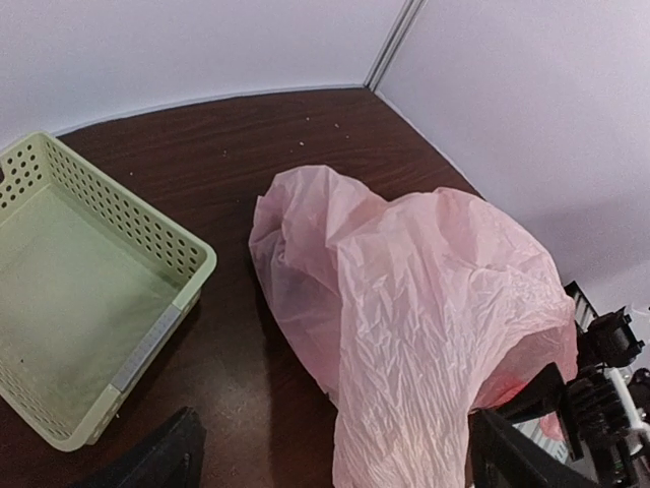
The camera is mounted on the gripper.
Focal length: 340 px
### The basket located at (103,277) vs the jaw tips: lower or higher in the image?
higher

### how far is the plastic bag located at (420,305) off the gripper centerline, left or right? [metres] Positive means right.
+0.051

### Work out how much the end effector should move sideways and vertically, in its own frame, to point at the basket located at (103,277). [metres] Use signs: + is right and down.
[-0.246, +0.061]

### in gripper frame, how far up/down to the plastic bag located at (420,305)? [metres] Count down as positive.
+0.024

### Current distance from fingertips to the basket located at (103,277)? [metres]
0.324

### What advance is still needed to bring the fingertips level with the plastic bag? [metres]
0.108

